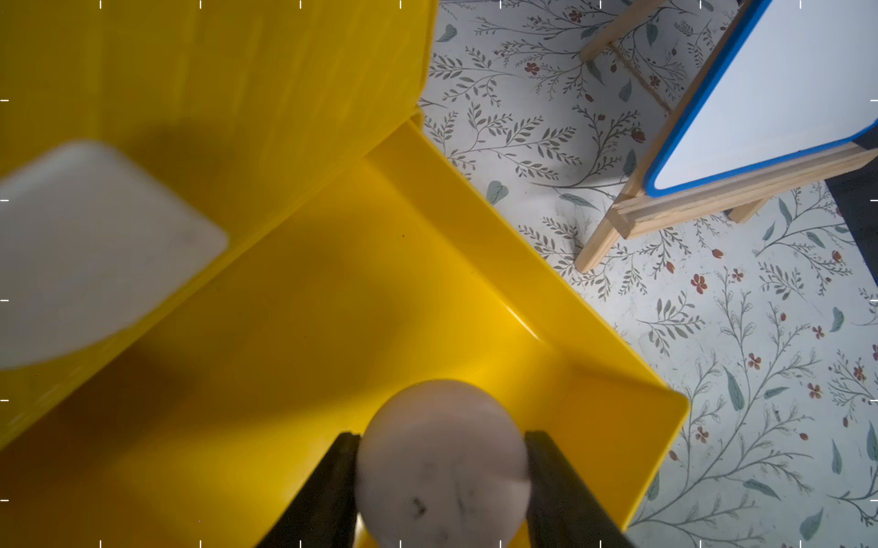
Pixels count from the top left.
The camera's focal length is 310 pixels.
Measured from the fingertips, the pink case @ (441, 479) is 1.0 in away.
